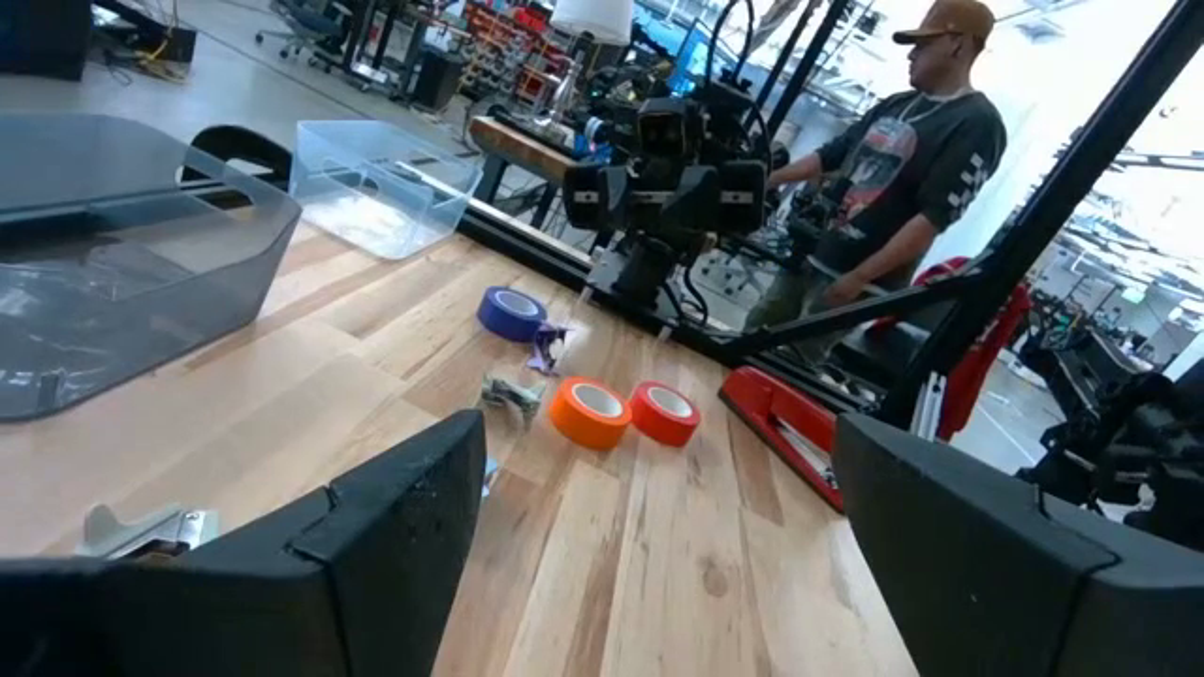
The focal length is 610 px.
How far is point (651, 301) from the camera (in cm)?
76.9
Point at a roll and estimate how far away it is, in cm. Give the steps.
Location: (587, 412)
Opposite edges: (556, 397), (623, 430)
Size in pixels = sqrt((623 - 556)**2 + (430 - 397)**2) = 75 px
Physical size ~ 5.7 cm
Depth = focal length * physical size / size in pixels = 610 * 5.7 / 75 = 46.4 cm
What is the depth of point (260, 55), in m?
4.623
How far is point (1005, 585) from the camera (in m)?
0.068
